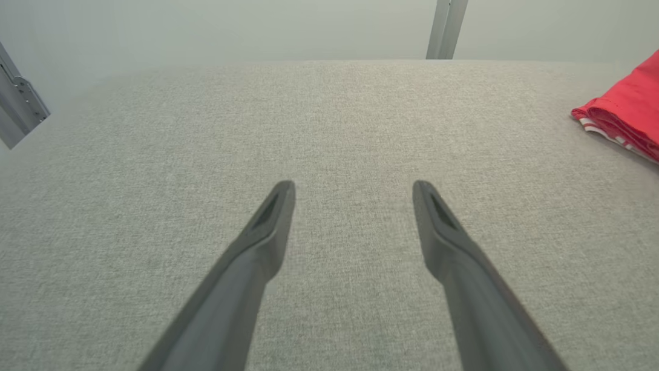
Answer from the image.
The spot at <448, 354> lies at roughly 150 mm from the camera.
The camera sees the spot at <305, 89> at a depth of 329 mm.
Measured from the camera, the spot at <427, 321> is 160 mm away.
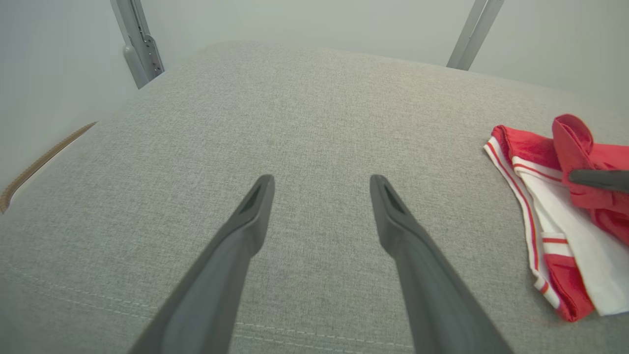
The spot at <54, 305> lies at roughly 148 mm from the camera.
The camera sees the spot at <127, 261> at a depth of 163 mm.
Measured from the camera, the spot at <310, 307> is 158 mm away.
